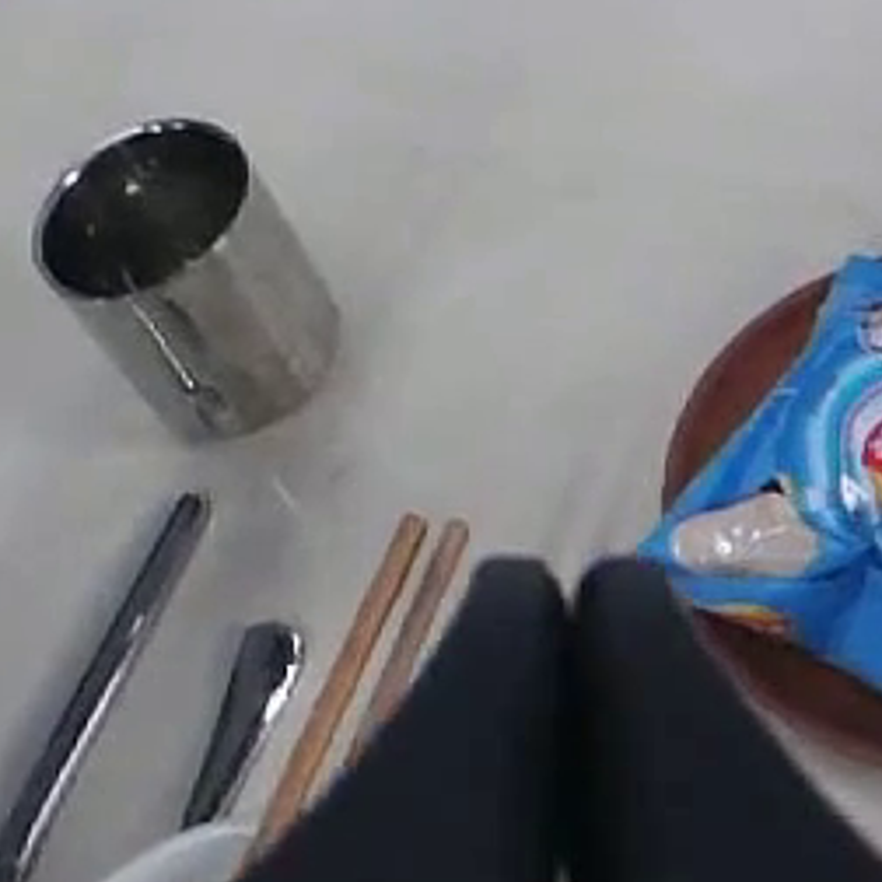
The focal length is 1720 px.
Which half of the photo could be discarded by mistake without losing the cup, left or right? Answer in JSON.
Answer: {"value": "right"}
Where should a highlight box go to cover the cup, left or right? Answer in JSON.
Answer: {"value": "left"}
